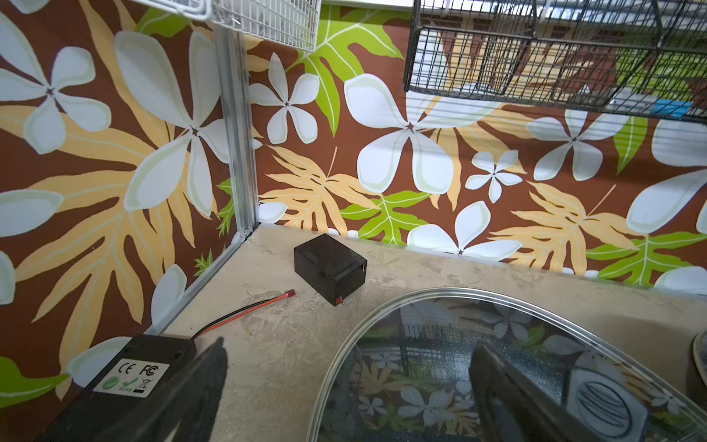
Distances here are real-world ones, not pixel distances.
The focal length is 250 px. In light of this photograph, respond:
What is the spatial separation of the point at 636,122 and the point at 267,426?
647 millimetres

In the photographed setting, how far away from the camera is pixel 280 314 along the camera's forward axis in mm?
344

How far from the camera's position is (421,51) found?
15.33 inches

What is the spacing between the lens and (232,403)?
0.249m

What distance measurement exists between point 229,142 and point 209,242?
0.181m

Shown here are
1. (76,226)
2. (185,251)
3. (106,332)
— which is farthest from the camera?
(185,251)

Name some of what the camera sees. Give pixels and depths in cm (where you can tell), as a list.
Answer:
- small black box (329, 268): 36.4 cm
- red-and-black wire (244, 312)
- black power adapter (114, 386): 22.8 cm

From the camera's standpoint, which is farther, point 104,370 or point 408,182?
point 408,182

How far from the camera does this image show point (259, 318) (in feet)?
1.102

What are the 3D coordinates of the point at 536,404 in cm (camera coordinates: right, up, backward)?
(4.9, -4.7, -6.6)

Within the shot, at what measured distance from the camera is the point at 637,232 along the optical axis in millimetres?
469

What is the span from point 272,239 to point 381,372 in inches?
13.51

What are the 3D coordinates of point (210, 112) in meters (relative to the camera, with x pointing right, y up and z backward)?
(-0.236, 0.165, -0.415)

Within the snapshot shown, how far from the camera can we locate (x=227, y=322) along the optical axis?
0.322 m

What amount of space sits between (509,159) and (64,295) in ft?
2.059

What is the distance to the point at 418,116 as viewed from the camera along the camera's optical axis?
438mm

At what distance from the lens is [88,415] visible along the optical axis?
20.9cm

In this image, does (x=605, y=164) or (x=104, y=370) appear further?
(x=605, y=164)
